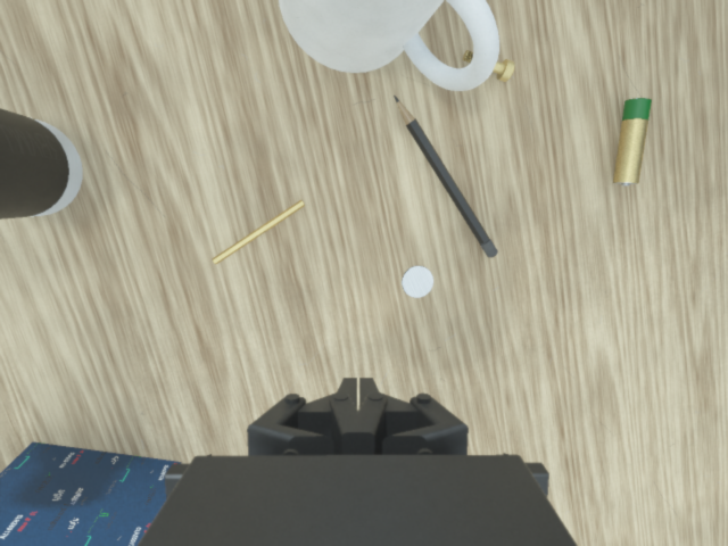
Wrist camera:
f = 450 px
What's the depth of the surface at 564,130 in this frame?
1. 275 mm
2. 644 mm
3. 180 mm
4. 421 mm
1
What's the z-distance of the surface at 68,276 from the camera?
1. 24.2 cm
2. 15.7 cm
1
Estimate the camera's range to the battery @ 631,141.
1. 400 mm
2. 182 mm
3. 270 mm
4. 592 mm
3
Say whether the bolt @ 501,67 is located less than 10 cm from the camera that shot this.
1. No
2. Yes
1
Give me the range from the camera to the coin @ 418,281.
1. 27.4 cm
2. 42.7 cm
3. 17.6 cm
1
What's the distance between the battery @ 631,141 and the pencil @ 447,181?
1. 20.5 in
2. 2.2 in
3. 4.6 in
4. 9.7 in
3
